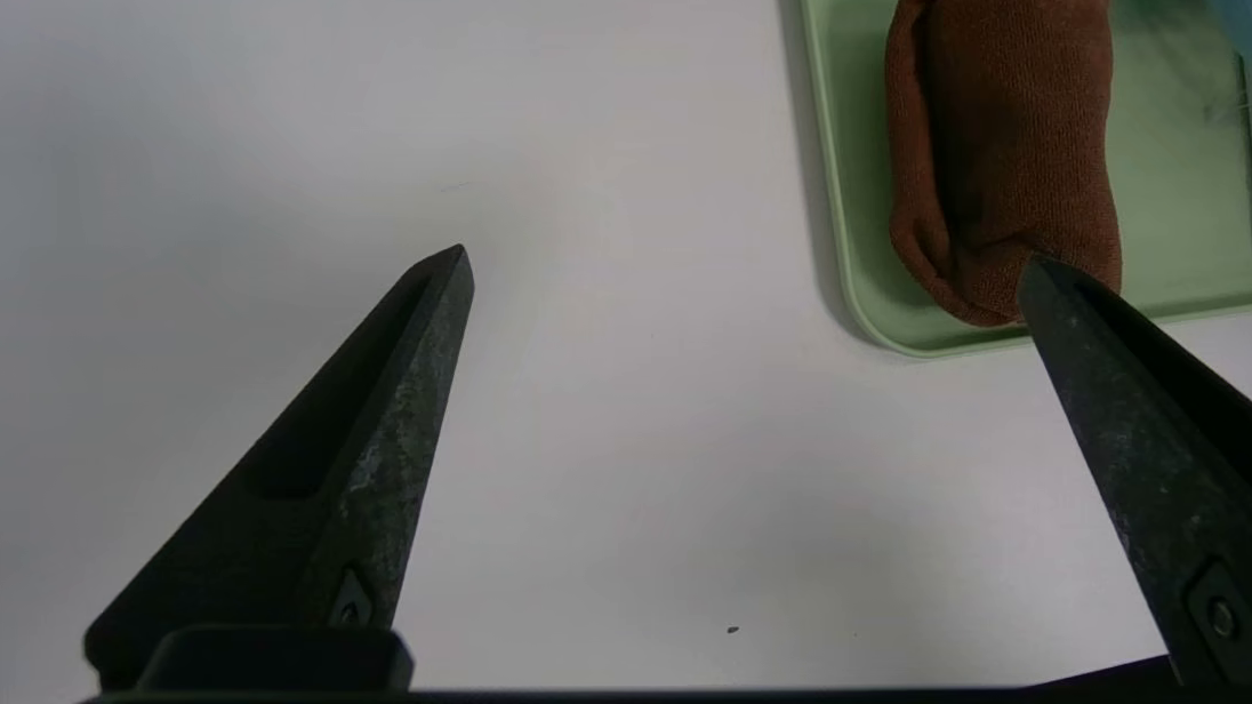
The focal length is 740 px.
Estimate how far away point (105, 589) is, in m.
0.259
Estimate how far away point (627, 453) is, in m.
0.288
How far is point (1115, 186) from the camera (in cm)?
32.5
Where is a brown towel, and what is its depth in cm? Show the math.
Position in the image: (1000, 54)
Edge pixels: (891, 152), (1103, 143)
Apparent size = sqrt((1103 - 891)^2 + (152 - 143)^2) = 212 px
Real size ≈ 7.1 cm
Depth = focal length * real size / apparent size = 740 * 7.1 / 212 = 24.8 cm
